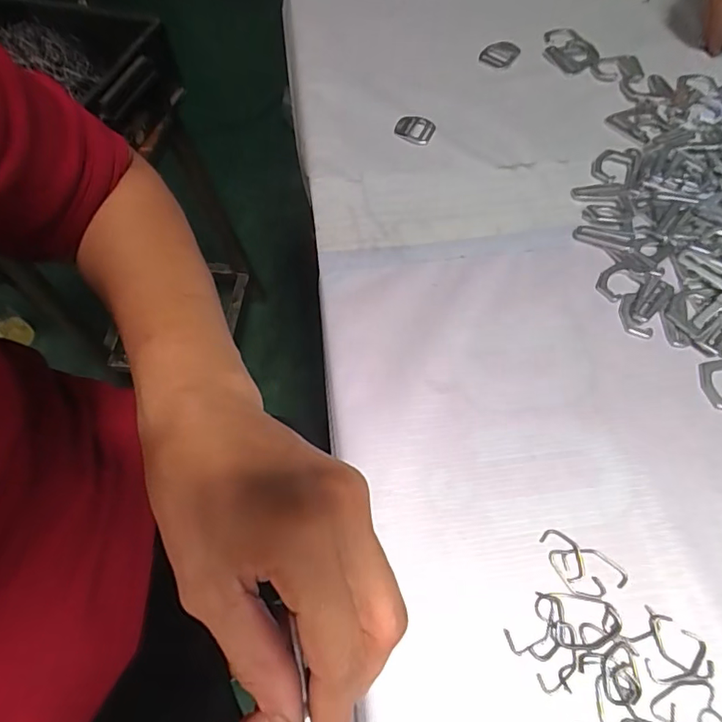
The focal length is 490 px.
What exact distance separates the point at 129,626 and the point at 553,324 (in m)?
0.351

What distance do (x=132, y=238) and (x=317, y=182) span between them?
247mm

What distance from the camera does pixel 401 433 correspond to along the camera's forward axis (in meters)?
0.350

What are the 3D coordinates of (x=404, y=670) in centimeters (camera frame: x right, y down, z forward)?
(2.5, 17.7, 29.4)

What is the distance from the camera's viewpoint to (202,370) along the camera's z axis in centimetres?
20.2

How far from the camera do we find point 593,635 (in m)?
0.299

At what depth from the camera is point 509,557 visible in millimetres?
317

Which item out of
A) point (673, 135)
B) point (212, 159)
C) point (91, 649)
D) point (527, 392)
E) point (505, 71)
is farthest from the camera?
point (212, 159)

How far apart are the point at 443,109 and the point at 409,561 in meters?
0.433

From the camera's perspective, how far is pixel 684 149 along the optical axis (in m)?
0.469

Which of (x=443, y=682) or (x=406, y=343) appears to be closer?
(x=443, y=682)

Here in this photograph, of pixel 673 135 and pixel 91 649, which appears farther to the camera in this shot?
pixel 673 135

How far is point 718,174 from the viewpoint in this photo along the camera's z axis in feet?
1.502

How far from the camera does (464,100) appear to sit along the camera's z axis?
0.509 m

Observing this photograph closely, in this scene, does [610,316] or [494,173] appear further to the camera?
[494,173]

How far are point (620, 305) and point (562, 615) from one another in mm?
236

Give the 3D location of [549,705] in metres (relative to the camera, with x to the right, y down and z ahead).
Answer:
(0.105, 0.191, 0.285)

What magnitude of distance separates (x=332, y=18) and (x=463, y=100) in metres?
0.312

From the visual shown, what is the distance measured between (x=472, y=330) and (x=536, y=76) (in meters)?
0.354

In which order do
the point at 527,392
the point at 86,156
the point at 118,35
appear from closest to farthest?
the point at 86,156 < the point at 527,392 < the point at 118,35

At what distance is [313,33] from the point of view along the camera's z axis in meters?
0.698

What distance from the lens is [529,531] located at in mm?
324

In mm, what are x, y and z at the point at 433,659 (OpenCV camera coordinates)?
(43, 172, 295)
